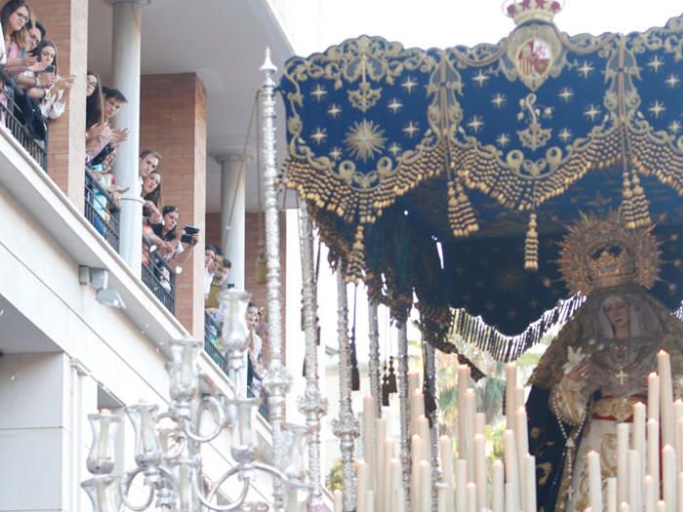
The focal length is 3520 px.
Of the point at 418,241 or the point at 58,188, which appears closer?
the point at 418,241

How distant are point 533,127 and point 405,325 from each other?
2.77 metres

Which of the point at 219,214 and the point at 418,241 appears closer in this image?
the point at 418,241

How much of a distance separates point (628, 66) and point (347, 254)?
181 cm

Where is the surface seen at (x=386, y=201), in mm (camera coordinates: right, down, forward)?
(199, -240, 15467)

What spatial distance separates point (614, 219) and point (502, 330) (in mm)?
1604

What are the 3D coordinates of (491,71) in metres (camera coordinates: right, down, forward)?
(0.65, -0.81, 15.38)

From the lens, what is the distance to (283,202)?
661 inches

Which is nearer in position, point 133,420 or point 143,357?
point 133,420

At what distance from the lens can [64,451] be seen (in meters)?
22.1

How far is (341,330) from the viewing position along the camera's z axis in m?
16.5

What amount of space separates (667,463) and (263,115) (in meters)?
2.77

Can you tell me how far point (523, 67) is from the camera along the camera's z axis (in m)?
15.3

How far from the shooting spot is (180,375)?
13.1 m

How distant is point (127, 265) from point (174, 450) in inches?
439

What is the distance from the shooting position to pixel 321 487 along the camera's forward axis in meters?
16.5

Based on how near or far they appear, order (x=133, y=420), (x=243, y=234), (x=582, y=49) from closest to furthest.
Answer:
1. (x=133, y=420)
2. (x=582, y=49)
3. (x=243, y=234)

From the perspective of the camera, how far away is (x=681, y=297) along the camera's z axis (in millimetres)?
17924

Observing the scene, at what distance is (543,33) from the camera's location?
15.3m

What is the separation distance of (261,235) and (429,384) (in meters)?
1.23

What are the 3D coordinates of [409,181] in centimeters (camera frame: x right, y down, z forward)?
(30, -32, 1543)

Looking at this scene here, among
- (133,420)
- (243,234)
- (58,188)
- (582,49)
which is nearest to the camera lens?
(133,420)

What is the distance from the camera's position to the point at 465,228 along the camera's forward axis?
52.0 feet
